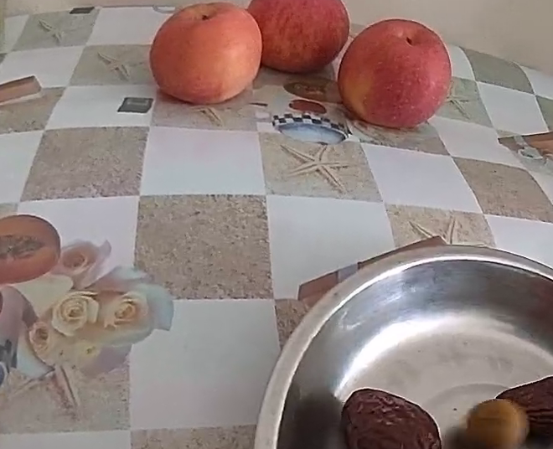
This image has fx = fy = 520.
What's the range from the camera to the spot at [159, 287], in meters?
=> Depth: 0.235 m.
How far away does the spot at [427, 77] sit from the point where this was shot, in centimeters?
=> It's about 32.2 cm away.
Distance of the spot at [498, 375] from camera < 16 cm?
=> no
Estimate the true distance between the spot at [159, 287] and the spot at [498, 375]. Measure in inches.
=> It comes to 6.7 in.
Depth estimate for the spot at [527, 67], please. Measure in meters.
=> Estimated at 0.474 m.
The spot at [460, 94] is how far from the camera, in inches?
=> Roughly 16.6 in.
